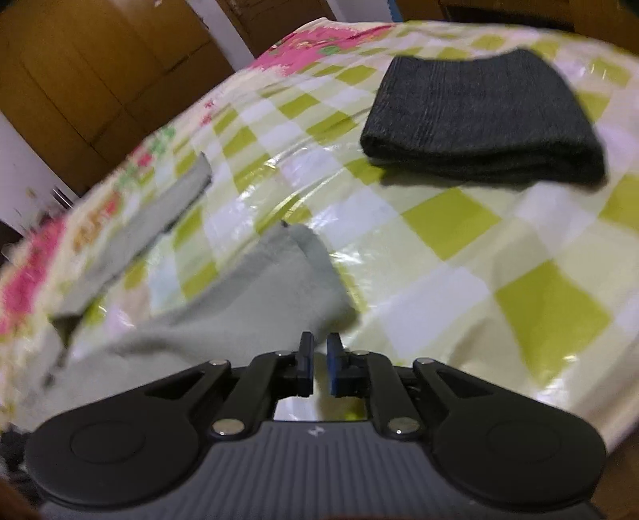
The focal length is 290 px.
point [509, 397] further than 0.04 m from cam yes
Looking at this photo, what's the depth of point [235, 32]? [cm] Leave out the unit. 211.1
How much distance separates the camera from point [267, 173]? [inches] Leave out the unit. 14.6
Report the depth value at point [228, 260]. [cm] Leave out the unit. 30.7
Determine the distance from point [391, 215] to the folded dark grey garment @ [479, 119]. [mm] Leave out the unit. 127
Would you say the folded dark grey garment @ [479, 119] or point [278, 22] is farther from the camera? point [278, 22]
